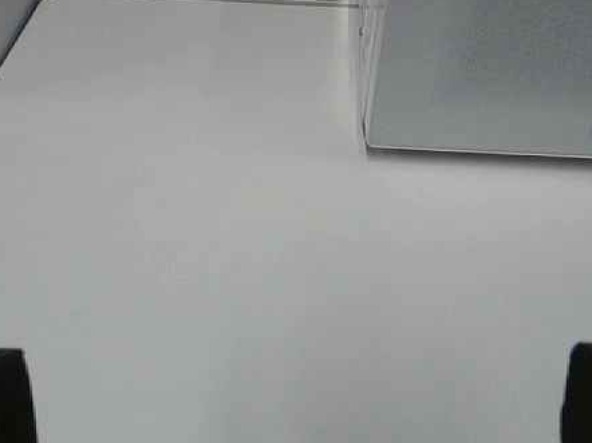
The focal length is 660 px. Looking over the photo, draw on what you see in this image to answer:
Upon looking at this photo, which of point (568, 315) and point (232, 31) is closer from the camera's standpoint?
point (568, 315)

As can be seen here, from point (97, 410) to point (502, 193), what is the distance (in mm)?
317

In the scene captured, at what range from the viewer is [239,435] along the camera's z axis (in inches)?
14.51

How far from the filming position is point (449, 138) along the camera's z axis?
1.614ft

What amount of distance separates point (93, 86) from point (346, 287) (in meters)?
0.30

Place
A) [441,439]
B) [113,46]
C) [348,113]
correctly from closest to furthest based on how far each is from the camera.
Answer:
1. [441,439]
2. [348,113]
3. [113,46]

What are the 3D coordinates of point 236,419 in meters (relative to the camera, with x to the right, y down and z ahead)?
(-0.034, 0.112, 0.374)

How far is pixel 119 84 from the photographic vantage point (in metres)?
0.58

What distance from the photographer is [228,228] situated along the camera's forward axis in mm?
471

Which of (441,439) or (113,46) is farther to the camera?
(113,46)

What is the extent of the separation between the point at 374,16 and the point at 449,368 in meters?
0.25

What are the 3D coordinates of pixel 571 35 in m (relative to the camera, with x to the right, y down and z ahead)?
(0.174, -0.118, 0.420)

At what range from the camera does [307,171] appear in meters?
0.51

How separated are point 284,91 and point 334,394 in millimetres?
288

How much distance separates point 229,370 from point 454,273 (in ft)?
0.53

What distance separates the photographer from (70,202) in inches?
19.19

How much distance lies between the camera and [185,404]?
1.249 feet

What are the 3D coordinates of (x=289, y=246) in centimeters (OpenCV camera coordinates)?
(-0.4, 1.8, 45.9)

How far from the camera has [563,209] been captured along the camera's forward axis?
0.48 m

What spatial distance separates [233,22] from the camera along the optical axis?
647 mm

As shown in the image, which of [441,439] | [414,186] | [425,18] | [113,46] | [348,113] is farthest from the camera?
[113,46]

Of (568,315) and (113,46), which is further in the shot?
(113,46)

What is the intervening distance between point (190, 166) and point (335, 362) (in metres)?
0.20
